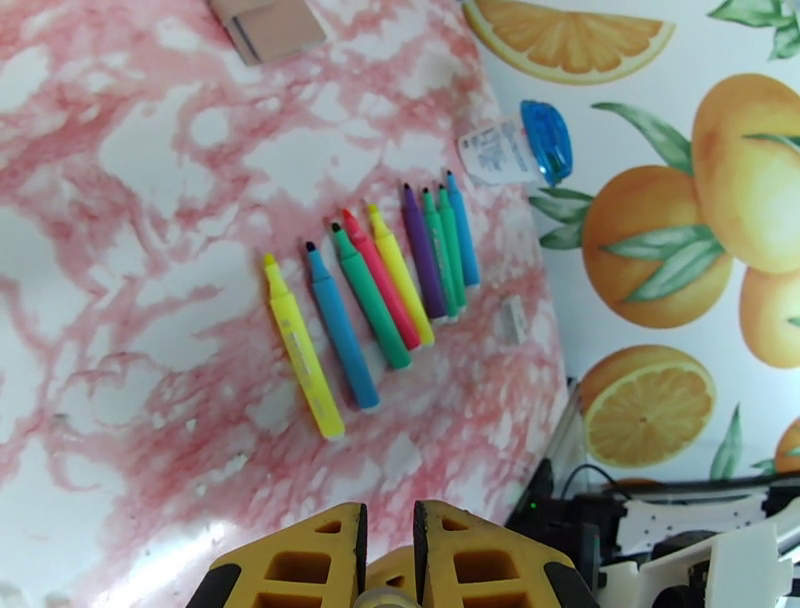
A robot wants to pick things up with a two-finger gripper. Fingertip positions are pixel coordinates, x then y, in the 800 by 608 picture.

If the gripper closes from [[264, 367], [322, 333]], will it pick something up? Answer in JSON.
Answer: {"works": true}

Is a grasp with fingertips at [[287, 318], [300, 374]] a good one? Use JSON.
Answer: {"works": false, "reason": "too_narrow"}

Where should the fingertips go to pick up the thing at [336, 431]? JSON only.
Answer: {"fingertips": [[275, 365], [315, 341]]}

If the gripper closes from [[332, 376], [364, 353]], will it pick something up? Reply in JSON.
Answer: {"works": true}

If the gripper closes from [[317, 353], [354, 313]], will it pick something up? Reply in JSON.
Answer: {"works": true}

